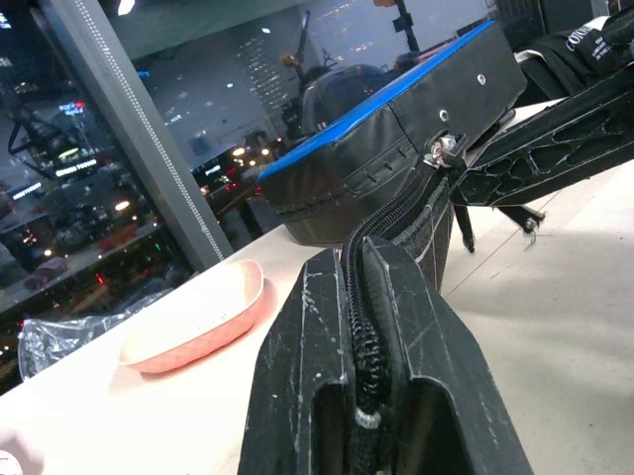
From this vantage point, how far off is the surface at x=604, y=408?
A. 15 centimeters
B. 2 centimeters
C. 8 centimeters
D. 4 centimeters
A. 15 centimeters
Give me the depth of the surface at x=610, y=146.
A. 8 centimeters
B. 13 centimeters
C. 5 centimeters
B. 13 centimeters
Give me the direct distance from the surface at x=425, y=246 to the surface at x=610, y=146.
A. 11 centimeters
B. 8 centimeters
B. 8 centimeters
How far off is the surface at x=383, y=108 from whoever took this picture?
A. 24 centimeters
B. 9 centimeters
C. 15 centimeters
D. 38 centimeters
D. 38 centimeters
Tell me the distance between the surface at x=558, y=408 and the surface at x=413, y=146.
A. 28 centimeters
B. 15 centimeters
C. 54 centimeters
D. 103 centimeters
A. 28 centimeters
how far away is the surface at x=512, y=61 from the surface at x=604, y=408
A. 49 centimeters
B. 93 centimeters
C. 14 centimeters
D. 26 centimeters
A. 49 centimeters
